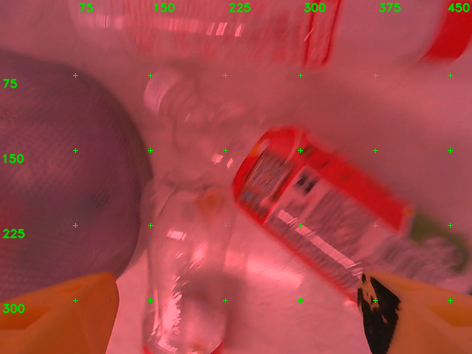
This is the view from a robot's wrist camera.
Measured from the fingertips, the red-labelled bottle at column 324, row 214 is 6.3 cm away.
